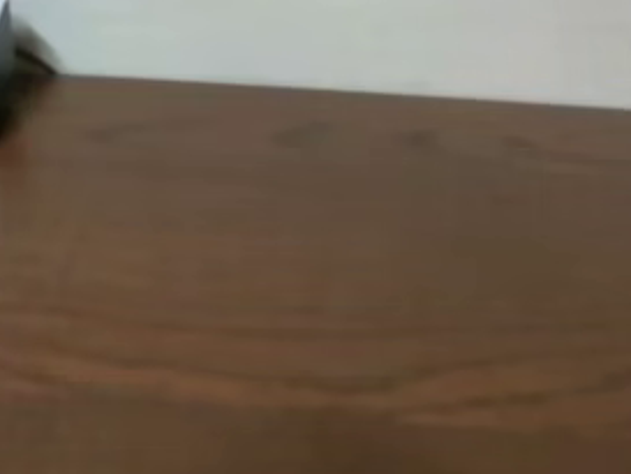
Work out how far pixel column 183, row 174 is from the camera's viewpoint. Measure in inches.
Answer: It's about 18.9 inches away.
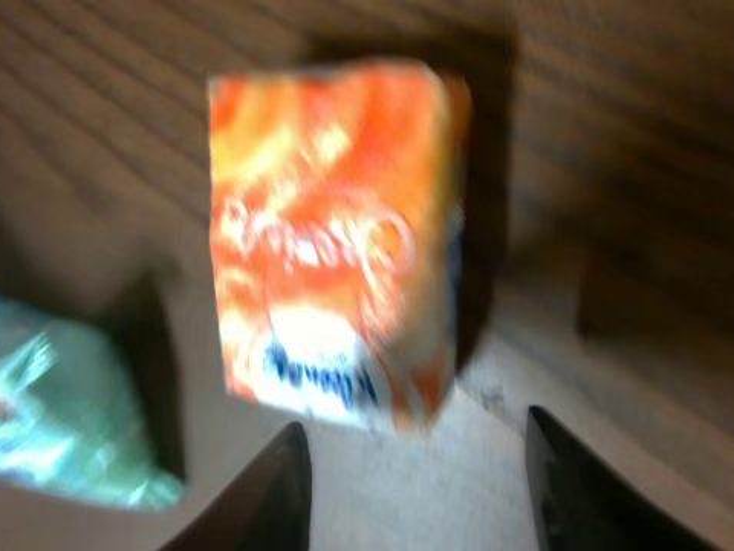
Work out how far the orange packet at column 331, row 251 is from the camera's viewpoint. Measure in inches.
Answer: It's about 4.0 inches away.
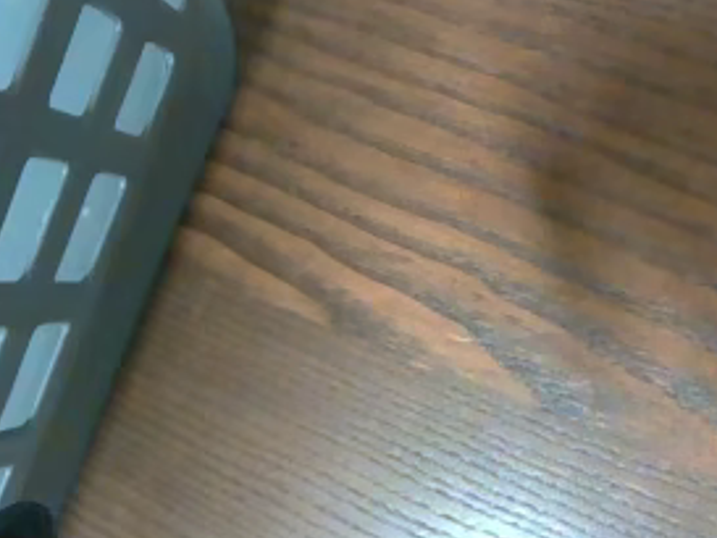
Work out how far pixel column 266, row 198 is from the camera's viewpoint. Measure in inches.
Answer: It's about 9.3 inches away.
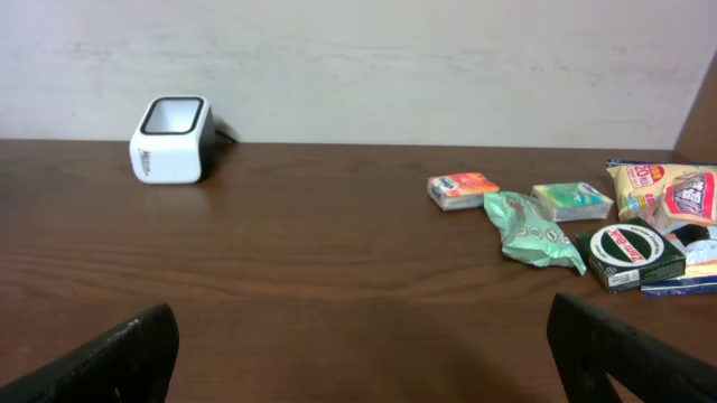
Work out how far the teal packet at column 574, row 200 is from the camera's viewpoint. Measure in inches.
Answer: It's about 16.6 inches away.
